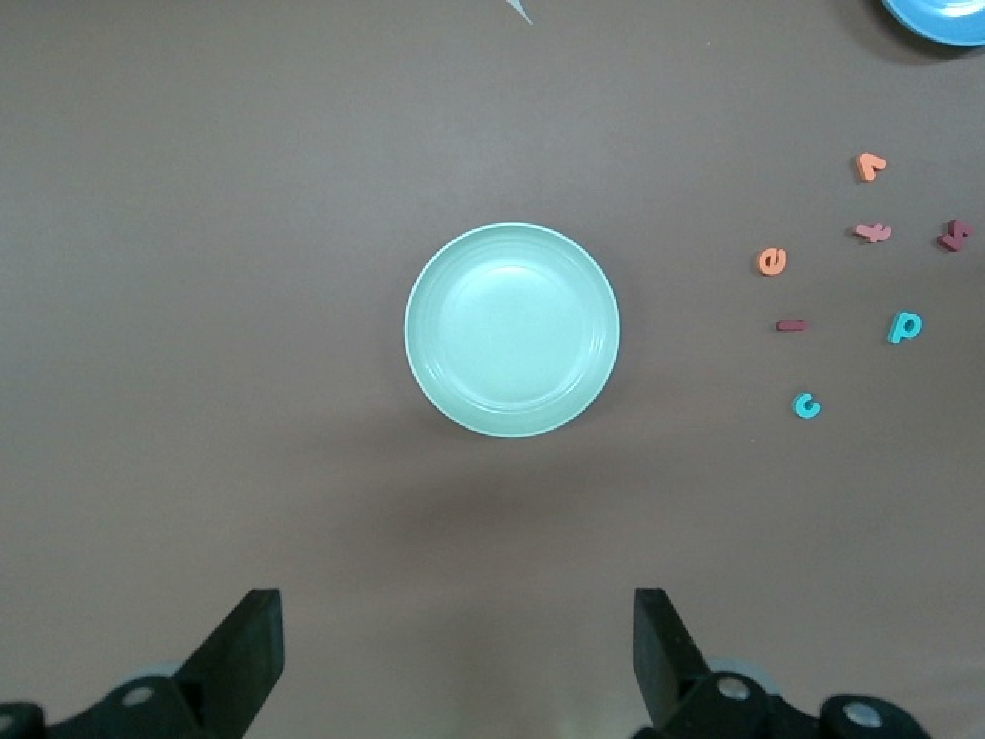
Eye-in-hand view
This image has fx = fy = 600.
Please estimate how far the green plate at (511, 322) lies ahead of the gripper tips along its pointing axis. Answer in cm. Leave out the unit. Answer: 40.9
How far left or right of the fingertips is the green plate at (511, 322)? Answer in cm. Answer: right 2.3
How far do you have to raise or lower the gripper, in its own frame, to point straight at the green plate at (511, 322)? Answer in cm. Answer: up 7.8
